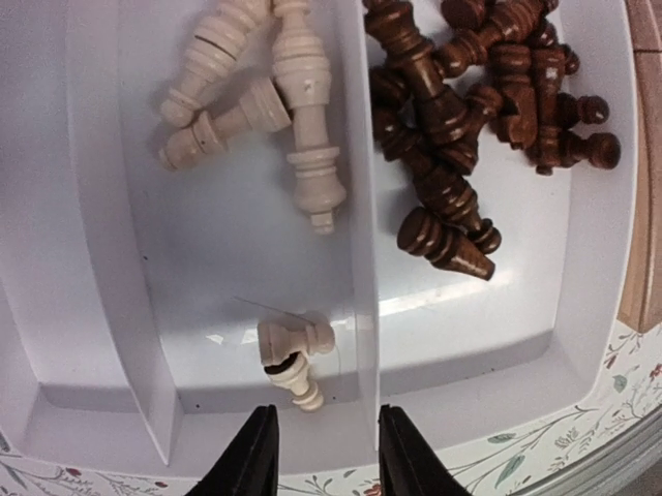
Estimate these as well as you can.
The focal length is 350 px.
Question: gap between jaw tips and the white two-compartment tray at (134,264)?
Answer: approx. 84 millimeters

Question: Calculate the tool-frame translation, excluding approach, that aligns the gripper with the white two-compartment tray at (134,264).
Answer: left: 69 millimeters, up: 32 millimeters

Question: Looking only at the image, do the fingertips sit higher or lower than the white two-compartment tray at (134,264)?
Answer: lower

